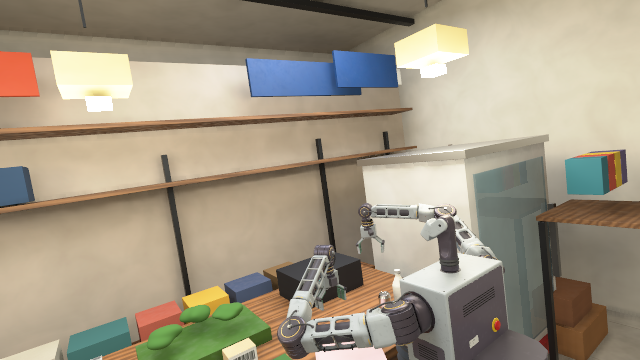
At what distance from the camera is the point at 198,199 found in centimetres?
281.0

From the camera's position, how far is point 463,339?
1.022m

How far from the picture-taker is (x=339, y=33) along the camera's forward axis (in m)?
4.249

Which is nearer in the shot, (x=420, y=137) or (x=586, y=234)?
(x=586, y=234)

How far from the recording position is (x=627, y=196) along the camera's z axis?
2634 millimetres

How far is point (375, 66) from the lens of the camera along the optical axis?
343.4cm

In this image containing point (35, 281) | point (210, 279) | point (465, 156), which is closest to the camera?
point (465, 156)

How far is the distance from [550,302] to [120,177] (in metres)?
3.194

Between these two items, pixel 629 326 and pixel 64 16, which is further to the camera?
pixel 64 16

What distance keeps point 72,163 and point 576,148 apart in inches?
159.19

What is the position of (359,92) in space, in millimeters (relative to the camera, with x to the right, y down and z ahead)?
(418, -926, 3460)

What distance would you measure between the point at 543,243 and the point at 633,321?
1362 millimetres

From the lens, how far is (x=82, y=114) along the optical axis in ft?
7.755

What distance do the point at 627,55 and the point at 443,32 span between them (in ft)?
6.254

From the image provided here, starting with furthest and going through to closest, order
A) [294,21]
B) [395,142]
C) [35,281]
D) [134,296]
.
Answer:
1. [395,142]
2. [294,21]
3. [134,296]
4. [35,281]

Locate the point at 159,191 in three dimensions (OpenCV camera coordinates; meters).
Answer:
(-1.296, 0.093, 2.640)

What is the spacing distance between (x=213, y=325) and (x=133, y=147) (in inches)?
61.53

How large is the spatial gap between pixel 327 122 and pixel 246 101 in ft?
3.074

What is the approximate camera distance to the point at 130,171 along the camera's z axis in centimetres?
252.8

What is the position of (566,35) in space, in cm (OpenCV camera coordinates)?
(210.5, -123.4, 279.3)

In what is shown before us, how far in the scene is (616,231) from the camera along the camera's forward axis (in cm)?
272.6

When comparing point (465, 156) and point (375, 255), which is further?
point (375, 255)

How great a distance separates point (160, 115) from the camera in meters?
2.652
